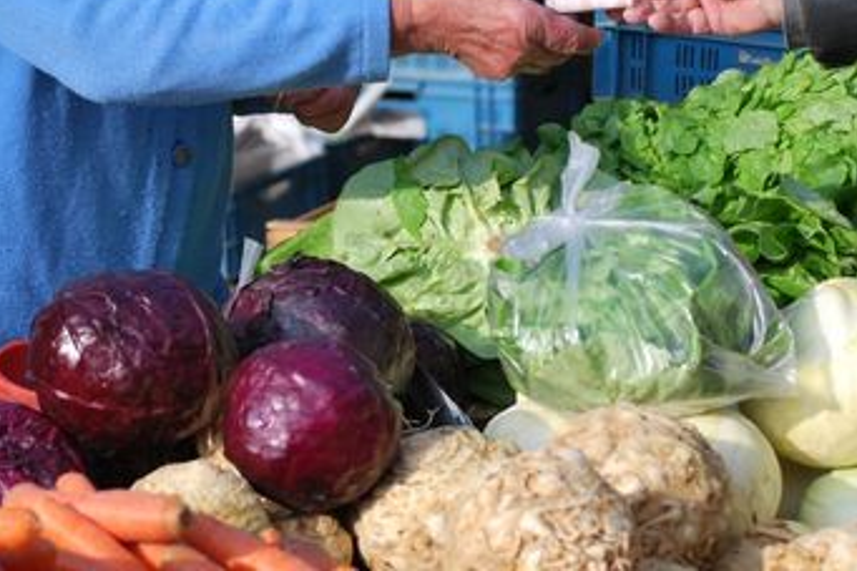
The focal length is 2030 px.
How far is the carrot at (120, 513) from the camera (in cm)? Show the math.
Endpoints: (70, 504), (186, 512)
Real size: about 11.2 cm
Apparent size = sqrt((186 - 70)^2 + (512 - 504)^2) = 116 px
Distance = focal length * real size / apparent size = 2030 * 11.2 / 116 = 196.0 cm
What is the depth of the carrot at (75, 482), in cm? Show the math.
Endpoints: (53, 486), (95, 486)
Real size: about 4.3 cm
Apparent size = 95 - 53 = 42 px
Distance = focal length * real size / apparent size = 2030 * 4.3 / 42 = 207.8 cm
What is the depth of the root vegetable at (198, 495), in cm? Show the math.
Endpoints: (138, 479), (270, 528)
Real size: about 14.8 cm
Apparent size = sqrt((270 - 138)^2 + (528 - 479)^2) = 141 px
Distance = focal length * real size / apparent size = 2030 * 14.8 / 141 = 213.1 cm
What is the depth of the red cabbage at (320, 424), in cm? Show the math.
Endpoints: (218, 424), (401, 424)
Real size: about 19.6 cm
Apparent size = 401 - 218 = 183 px
Distance = focal length * real size / apparent size = 2030 * 19.6 / 183 = 217.4 cm
